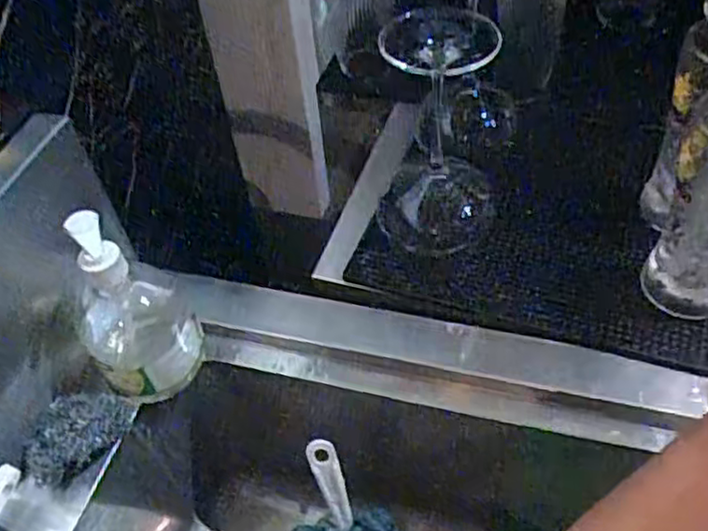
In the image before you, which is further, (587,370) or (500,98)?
(500,98)

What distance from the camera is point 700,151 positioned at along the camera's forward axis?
478 millimetres

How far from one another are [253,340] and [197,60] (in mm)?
371

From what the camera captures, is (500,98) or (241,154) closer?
(500,98)

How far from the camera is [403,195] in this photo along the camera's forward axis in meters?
0.592

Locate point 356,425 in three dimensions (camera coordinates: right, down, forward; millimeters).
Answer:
(2, 146, 632)

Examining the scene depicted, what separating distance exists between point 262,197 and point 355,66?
0.710ft

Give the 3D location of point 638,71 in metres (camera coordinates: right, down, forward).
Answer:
(0.228, -0.156, 0.558)

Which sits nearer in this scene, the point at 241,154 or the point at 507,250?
the point at 507,250

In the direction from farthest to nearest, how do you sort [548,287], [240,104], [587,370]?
[240,104]
[548,287]
[587,370]

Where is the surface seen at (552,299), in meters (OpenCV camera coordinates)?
(0.174, 0.030, 0.610)

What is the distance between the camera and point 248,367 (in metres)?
0.602

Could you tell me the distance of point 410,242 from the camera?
1.991 ft

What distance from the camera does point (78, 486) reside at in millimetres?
540

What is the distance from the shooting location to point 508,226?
2.046 ft

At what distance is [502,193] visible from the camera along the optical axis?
0.635 metres

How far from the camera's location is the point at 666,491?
0.367m

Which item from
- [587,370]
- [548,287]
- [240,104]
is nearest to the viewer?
[587,370]

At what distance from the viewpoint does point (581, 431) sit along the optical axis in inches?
21.26

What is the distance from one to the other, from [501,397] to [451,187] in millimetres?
180

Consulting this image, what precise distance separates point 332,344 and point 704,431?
0.309m

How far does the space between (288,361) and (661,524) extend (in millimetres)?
323

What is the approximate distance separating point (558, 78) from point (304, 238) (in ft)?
1.505
